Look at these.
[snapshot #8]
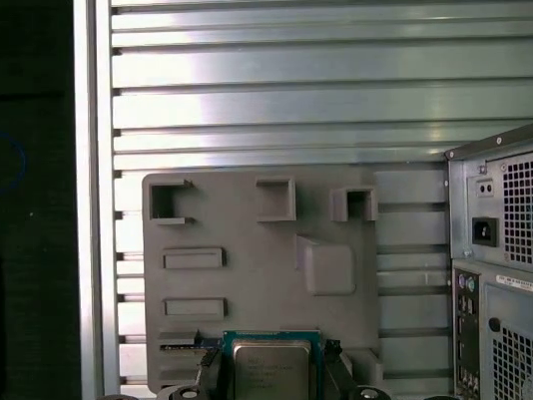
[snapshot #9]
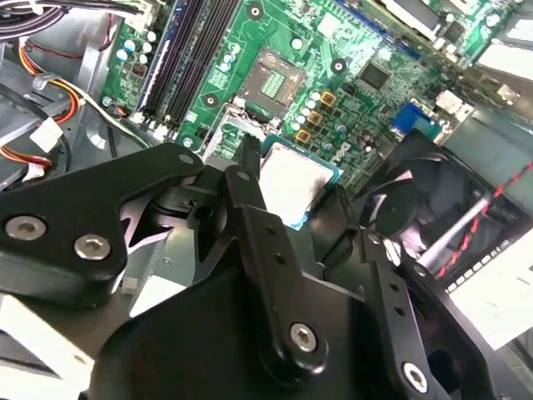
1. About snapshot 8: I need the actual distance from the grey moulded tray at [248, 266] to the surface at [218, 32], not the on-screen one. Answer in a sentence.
The distance of the grey moulded tray at [248, 266] from the surface at [218, 32] is about 227 mm.
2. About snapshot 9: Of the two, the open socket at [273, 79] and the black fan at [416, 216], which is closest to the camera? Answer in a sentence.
Of the two, the open socket at [273, 79] and the black fan at [416, 216], the one nearest the camera is the black fan.
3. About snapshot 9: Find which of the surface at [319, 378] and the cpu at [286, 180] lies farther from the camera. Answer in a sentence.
Out of the surface at [319, 378] and the cpu at [286, 180], the one further from the camera is the cpu at [286, 180].
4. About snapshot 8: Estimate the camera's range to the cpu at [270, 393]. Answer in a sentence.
From the lens, the cpu at [270, 393] is about 142 mm away.
